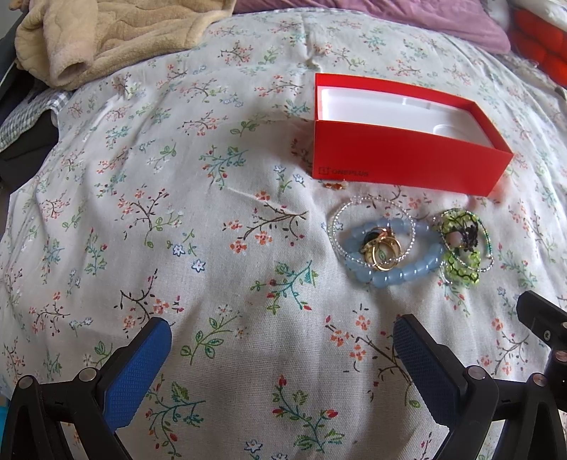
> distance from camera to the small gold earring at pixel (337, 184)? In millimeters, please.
~211 mm
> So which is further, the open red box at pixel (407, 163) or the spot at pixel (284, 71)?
the spot at pixel (284, 71)
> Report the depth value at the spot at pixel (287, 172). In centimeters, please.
~20.9 cm
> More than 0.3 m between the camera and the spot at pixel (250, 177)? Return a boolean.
false
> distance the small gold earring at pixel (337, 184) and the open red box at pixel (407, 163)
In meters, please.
~0.062 m
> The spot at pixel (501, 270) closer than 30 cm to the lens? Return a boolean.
true
